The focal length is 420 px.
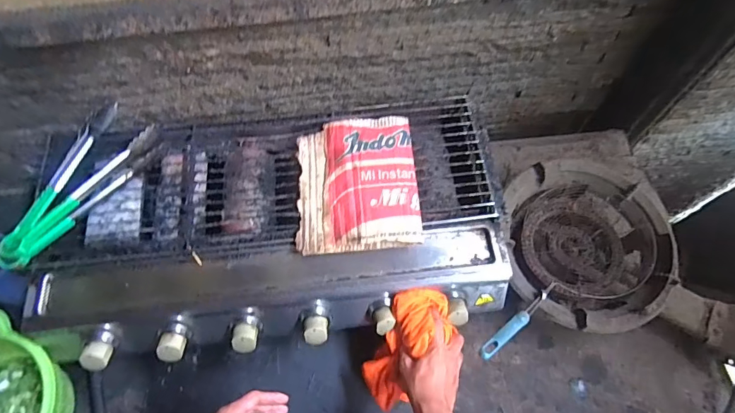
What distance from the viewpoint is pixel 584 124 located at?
1.141 meters

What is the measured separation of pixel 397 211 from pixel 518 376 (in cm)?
39.4

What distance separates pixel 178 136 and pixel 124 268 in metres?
0.249

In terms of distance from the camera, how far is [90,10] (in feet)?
2.208

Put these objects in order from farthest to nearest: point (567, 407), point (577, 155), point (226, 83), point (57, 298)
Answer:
1. point (577, 155)
2. point (226, 83)
3. point (567, 407)
4. point (57, 298)

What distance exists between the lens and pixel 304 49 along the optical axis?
2.669 feet

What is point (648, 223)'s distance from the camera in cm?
79.6

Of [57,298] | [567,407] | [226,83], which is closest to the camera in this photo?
[57,298]

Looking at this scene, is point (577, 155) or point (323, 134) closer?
point (323, 134)

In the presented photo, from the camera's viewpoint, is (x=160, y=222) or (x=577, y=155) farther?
(x=577, y=155)

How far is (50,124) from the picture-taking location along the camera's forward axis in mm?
911

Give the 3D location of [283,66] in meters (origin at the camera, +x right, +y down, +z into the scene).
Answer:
(-0.169, -0.279, 0.847)

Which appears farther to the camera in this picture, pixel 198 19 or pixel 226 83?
pixel 226 83

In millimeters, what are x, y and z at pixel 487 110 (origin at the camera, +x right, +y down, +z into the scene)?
(304, -242, 1071)

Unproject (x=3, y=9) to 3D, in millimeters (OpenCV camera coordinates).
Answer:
(-568, -307, 662)

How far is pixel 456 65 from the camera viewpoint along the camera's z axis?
2.976ft

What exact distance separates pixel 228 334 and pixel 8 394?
1.245 feet

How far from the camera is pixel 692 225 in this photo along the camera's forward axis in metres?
1.483

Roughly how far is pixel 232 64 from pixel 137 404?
0.651 meters

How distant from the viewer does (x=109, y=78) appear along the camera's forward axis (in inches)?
32.13

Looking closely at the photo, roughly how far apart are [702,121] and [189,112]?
45.88 inches

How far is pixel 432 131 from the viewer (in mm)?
789

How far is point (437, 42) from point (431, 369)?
0.613 meters
